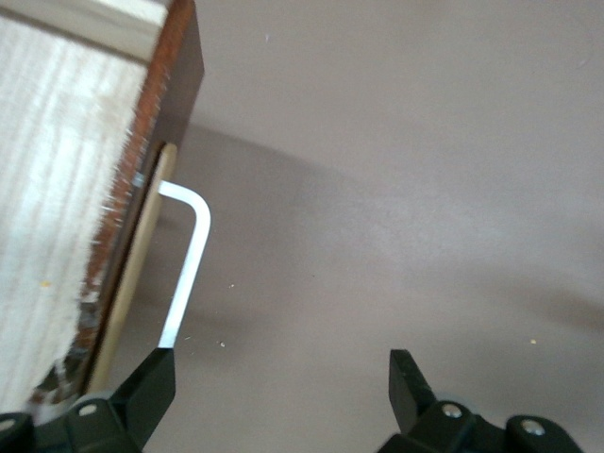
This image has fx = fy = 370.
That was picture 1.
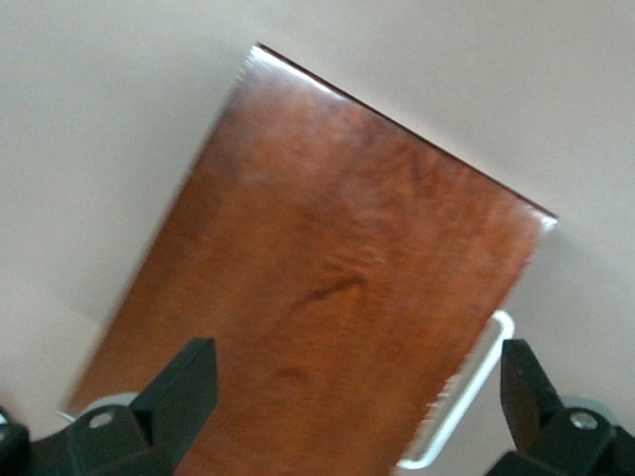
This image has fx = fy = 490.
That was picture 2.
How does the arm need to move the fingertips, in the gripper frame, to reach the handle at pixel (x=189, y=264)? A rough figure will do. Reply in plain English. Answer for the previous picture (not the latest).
5 centimetres to the left, 4 centimetres up and 4 centimetres forward from the fingertips.
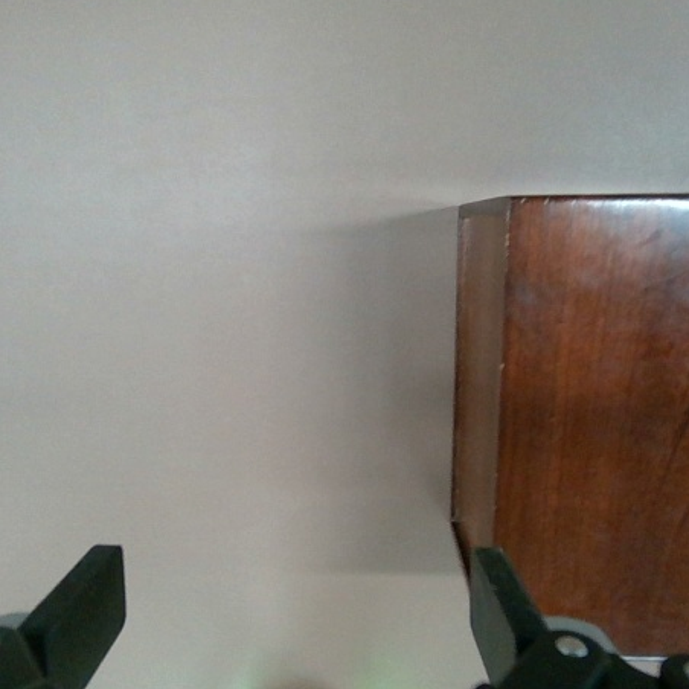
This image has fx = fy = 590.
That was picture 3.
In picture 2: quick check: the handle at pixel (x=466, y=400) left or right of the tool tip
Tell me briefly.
My answer: right.
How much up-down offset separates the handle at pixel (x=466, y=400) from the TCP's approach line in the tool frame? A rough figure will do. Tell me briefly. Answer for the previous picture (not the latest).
A correction of 15 centimetres down.
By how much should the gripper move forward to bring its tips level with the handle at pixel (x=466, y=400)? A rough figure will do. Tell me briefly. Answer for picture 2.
Approx. 25 centimetres.
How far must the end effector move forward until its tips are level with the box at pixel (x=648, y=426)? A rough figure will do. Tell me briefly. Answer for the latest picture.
Looks like 24 centimetres.
